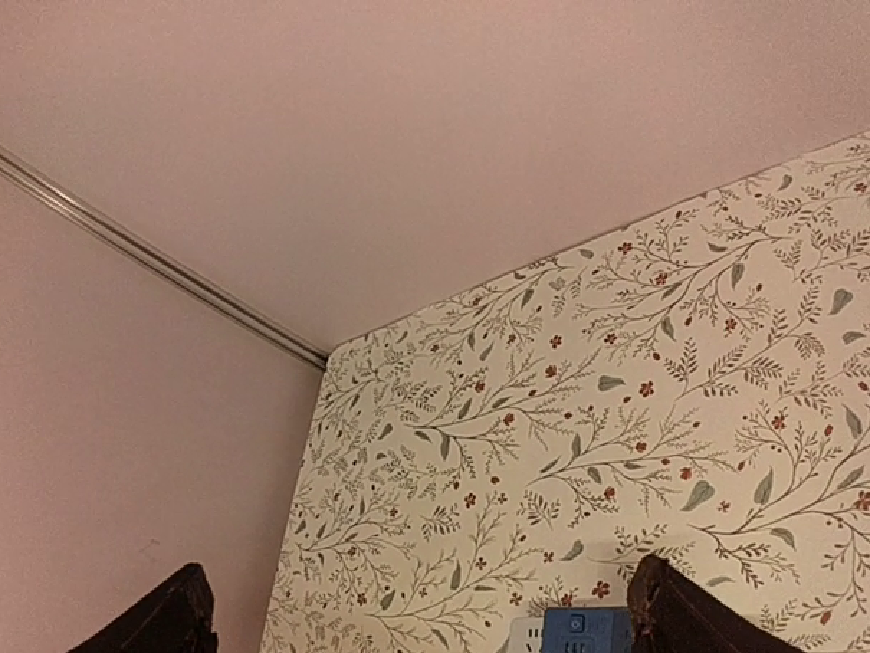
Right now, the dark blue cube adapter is 284 millimetres from the gripper tips.
